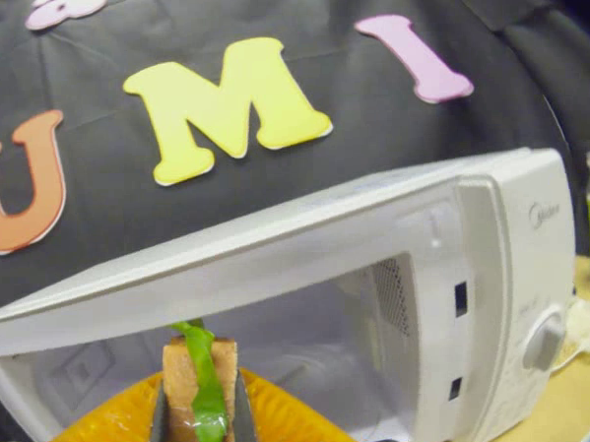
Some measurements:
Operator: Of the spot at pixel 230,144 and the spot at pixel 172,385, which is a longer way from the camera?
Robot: The spot at pixel 230,144
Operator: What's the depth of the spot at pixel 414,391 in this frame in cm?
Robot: Around 18.9 cm
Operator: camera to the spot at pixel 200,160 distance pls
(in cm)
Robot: Around 54.3 cm
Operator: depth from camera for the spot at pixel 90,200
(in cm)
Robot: Around 51.2 cm
